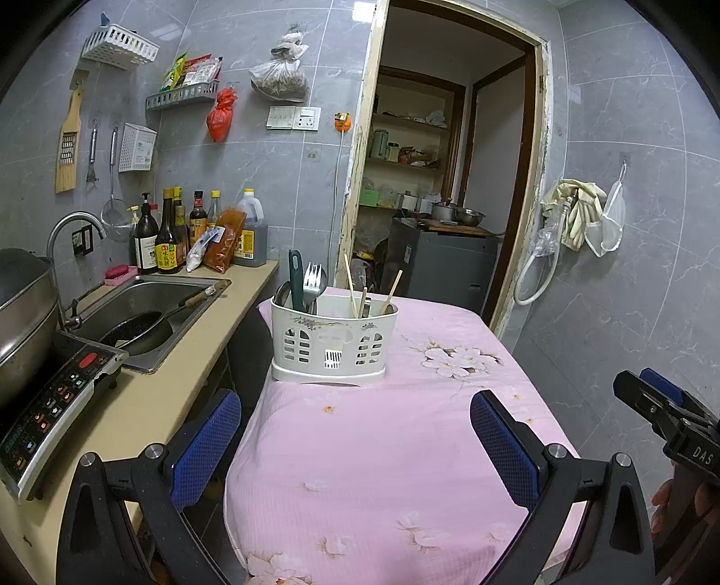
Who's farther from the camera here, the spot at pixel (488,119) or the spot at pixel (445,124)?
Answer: the spot at pixel (445,124)
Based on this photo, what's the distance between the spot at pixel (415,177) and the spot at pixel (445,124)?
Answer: 0.55 meters
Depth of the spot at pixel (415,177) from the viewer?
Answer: 2.05 meters
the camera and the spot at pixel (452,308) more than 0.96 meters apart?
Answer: no
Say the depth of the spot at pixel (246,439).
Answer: 0.31 meters
